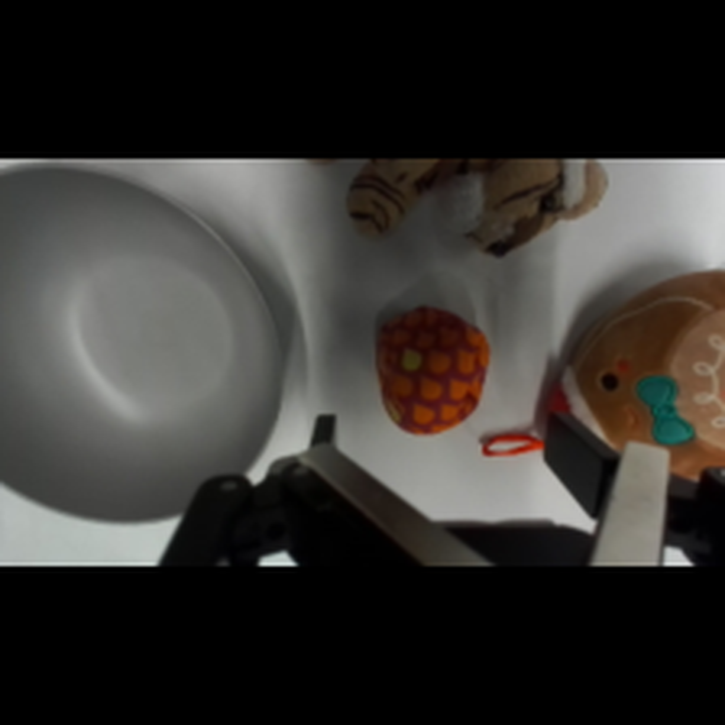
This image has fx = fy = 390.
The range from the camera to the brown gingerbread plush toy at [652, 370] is 19.0 cm.
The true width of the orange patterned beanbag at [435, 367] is 5.3 cm.
